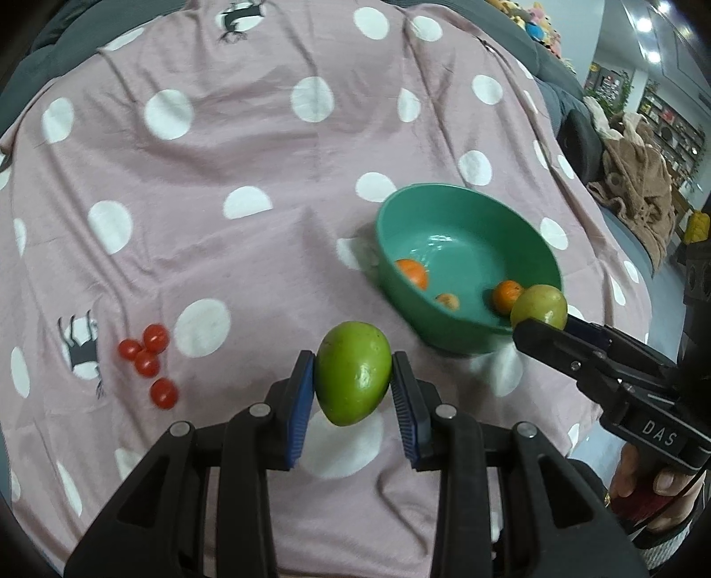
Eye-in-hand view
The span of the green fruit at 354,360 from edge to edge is 3.0cm.
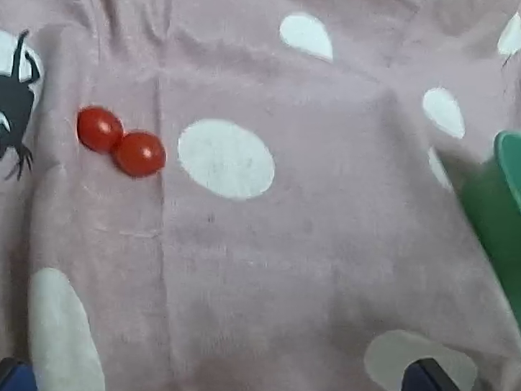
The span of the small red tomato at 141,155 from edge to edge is 2.8cm.
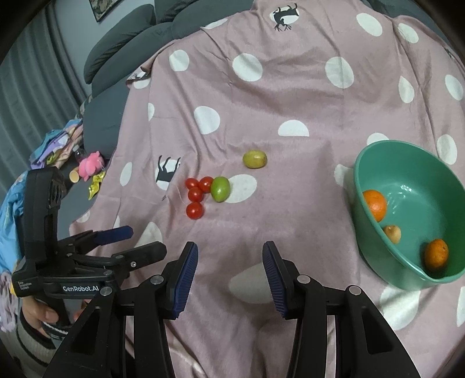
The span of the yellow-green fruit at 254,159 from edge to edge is 4.6cm.
